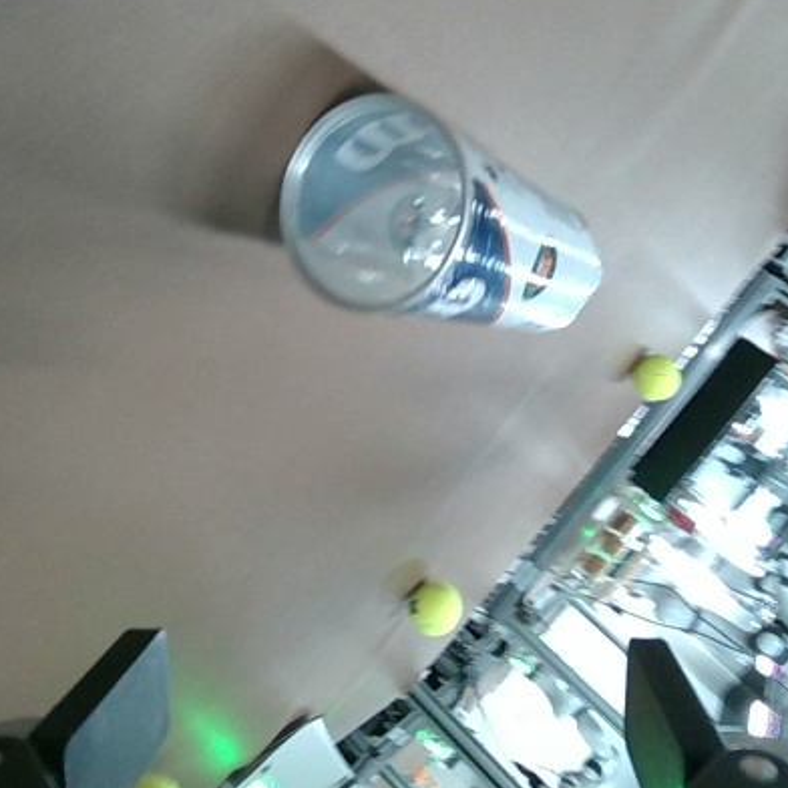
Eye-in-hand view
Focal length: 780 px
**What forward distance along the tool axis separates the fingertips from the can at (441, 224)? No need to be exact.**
14 centimeters

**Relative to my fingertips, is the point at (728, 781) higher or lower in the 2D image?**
lower

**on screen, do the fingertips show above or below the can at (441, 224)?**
below

